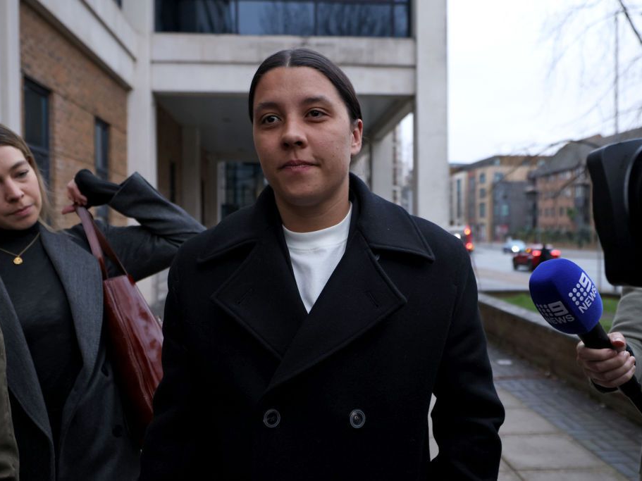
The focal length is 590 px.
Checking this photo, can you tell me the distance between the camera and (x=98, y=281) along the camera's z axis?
2.43 meters

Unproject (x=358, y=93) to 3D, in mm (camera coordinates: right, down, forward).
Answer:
(831, -3274, 13213)

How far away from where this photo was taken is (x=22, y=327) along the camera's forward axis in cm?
217

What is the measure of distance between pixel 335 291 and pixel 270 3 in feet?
44.3

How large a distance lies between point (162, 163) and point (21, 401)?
48.1 feet

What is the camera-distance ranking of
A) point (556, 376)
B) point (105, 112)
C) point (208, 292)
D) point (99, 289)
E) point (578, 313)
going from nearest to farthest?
point (578, 313)
point (208, 292)
point (99, 289)
point (556, 376)
point (105, 112)

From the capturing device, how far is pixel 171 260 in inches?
114

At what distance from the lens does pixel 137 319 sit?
2.43 m

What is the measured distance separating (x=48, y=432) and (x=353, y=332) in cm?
123

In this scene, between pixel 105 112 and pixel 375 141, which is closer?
pixel 105 112

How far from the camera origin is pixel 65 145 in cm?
872

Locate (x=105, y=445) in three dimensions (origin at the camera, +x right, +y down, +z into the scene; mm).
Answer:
(-823, 783, 2267)

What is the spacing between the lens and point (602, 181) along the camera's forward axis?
44.8 inches

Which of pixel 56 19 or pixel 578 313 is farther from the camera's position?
pixel 56 19

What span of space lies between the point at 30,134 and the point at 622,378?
305 inches

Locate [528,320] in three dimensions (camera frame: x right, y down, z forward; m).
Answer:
(2.82, 1.09, 8.07)

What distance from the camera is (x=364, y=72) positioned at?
13417 millimetres

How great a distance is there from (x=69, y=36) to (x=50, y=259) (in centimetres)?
744

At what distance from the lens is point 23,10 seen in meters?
7.14

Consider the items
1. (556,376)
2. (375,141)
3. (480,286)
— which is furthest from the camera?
(375,141)

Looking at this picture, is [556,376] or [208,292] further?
[556,376]

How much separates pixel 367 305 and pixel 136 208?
164 cm

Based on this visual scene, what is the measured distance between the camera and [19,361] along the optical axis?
2059 mm
